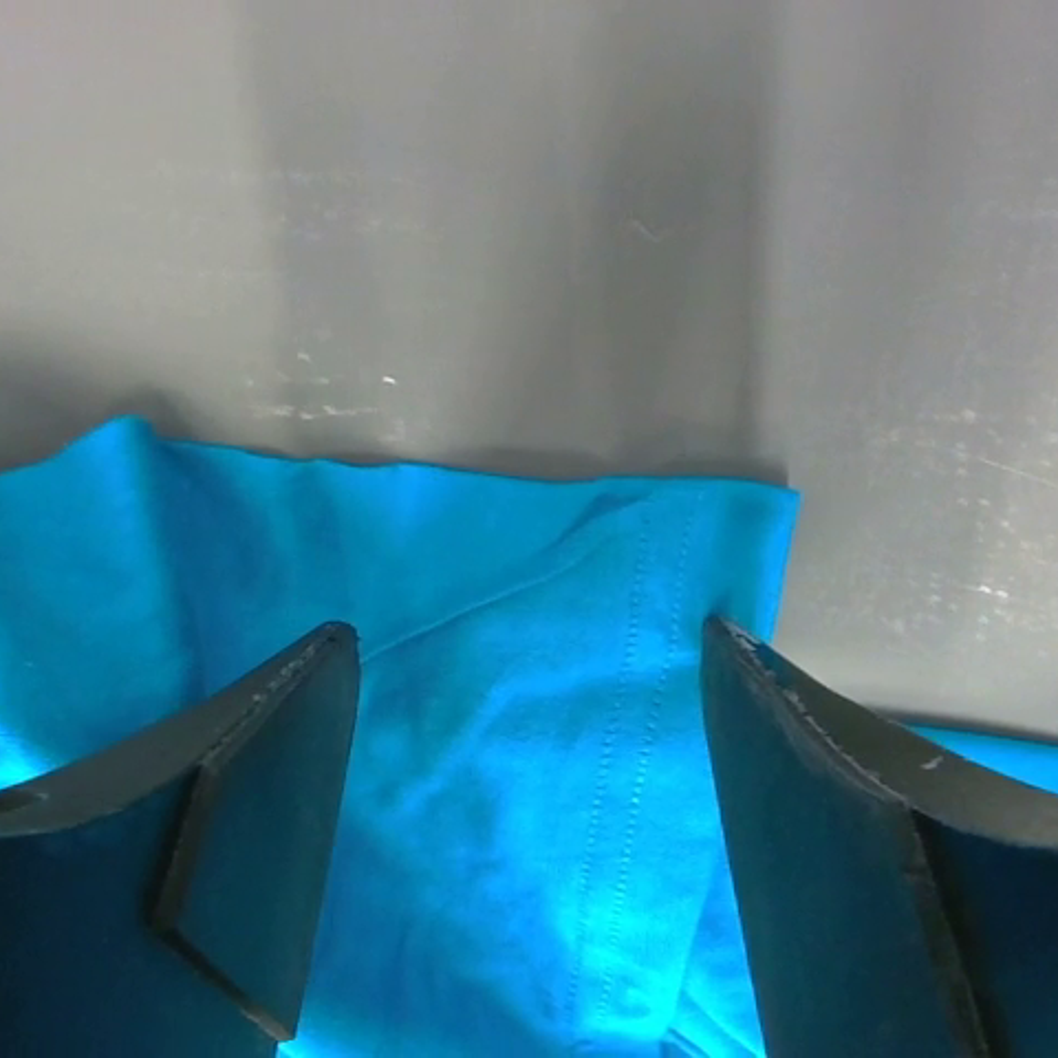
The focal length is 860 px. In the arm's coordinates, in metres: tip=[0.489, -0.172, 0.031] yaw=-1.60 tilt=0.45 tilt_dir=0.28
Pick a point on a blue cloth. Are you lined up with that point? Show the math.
Blue cloth: at (532, 902)
Spot straight below the gripper: (529, 630)
Gap right in the picture ≈ 0.001 m
Gap up in the picture ≈ -0.060 m
Picture right, in the arm's axes = (cos(yaw), sin(yaw)) = (cos(-1.60), sin(-1.60)) = (-0.029, -1.000)
Picture up, in the arm's axes = (-sin(yaw), cos(yaw)) = (1.000, -0.029)
Move = gap right * picture right + gap up * picture up = 0.001 * (-0.029, -1.000) + (-0.060) * (1.000, -0.029) = (-0.060, 0.001) m
Target = tip + move = (0.489, -0.172) + (-0.060, 0.001) = (0.429, -0.171) m
Length of the move = sqrt((-0.060)^2 + 0.001^2) = 0.060 m
Lined up (within 0.02 m)? 0.060 >= 0.02, so no
